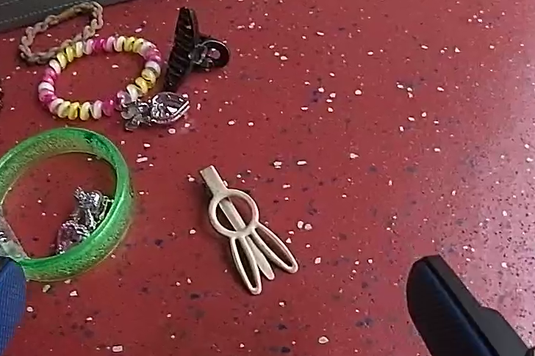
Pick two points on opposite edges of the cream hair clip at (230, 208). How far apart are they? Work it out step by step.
Actual size ≈ 5.2 cm
Opposite edges: (206, 168), (273, 278)
Size in the image = sqrt((273 - 206)^2 + (278 - 168)^2) = 129 px
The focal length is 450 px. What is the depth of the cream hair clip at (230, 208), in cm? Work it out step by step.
Distance from the camera = focal length * actual size / size in the image = 450 * 5.2 / 129 = 18.1 cm
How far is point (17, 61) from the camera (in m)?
0.27
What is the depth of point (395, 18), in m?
0.25
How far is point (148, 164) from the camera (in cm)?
20.4
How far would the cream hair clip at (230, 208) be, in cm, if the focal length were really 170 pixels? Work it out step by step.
Distance from the camera = focal length * actual size / size in the image = 170 * 5.2 / 129 = 6.9 cm
